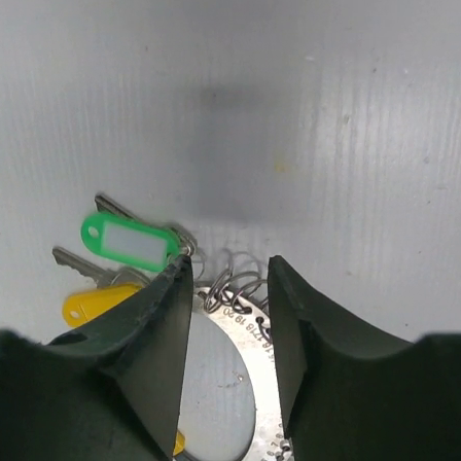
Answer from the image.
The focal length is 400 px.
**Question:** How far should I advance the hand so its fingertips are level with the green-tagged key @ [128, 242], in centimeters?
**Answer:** 3.0 cm

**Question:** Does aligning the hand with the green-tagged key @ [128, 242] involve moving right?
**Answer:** no

